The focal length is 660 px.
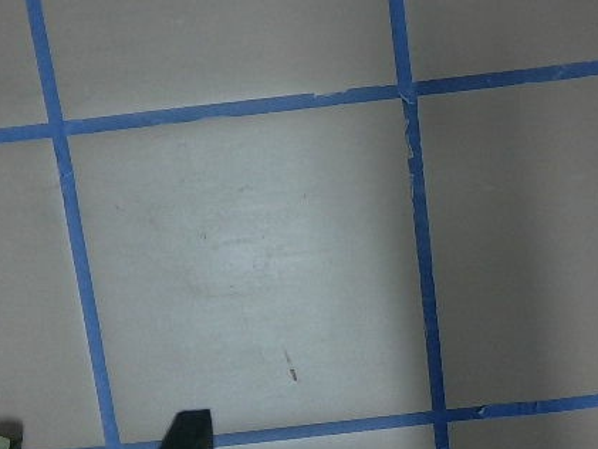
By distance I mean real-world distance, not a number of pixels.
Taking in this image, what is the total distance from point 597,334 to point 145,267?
1.075ft

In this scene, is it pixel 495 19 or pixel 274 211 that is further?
pixel 274 211

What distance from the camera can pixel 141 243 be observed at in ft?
1.566

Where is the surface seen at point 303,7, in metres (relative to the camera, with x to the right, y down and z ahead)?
(0.003, -0.144, 0.431)

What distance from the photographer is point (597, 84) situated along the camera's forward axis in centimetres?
42.5

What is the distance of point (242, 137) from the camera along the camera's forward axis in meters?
0.454

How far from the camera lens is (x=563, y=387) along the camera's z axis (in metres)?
0.475

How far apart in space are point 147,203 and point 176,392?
0.465ft

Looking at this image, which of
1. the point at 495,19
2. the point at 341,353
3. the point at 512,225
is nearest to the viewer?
the point at 495,19

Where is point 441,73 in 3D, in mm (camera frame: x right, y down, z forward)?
(96, -102, 433)

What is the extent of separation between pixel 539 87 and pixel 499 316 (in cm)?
16.5

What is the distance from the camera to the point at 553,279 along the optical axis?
458 mm

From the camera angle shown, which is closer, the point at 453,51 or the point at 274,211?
the point at 453,51

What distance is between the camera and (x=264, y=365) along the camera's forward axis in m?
0.490

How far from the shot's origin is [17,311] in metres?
0.496

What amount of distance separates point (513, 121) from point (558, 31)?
6.6 centimetres

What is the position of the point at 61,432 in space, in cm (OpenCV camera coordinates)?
(-17.4, 15.3, 51.5)

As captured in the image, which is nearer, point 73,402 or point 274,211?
point 274,211

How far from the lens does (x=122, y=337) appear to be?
19.45 inches

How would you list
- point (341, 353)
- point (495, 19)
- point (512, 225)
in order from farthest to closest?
point (341, 353) > point (512, 225) > point (495, 19)

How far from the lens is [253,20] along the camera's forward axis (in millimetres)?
436

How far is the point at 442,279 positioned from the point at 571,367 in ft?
0.384

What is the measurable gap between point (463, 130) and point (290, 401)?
0.767 feet
